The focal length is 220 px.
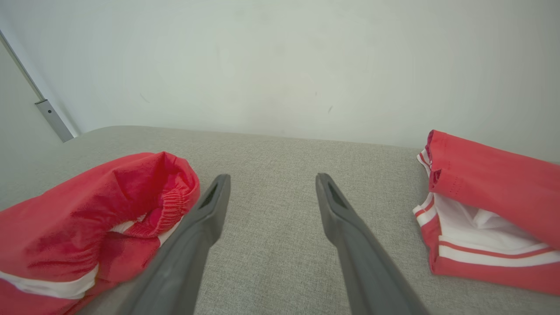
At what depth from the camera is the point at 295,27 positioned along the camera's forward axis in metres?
0.40

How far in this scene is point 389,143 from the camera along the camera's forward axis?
468 mm

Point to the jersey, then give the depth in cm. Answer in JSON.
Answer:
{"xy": [490, 183], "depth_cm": 18.7}

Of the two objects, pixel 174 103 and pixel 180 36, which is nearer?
pixel 180 36

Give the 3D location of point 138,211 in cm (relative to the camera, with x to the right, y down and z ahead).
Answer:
(-12.1, 4.8, 18.2)

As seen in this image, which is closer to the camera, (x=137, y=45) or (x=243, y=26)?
(x=243, y=26)

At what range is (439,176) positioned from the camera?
0.18 metres

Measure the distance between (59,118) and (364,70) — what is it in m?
1.08

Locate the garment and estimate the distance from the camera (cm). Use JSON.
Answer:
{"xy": [87, 210], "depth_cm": 14.8}

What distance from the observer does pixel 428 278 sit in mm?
158

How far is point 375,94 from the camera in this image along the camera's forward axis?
0.42 metres

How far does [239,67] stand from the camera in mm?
480

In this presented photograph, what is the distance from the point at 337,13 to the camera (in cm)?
36.8

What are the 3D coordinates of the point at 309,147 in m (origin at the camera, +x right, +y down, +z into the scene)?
(0.049, -0.013, 0.342)

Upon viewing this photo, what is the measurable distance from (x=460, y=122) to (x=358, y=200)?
13.08 inches

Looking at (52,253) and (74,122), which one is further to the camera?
(74,122)

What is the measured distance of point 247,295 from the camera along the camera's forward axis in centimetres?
16.1

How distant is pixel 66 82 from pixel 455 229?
1081 mm

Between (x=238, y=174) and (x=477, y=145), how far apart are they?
30.3 centimetres
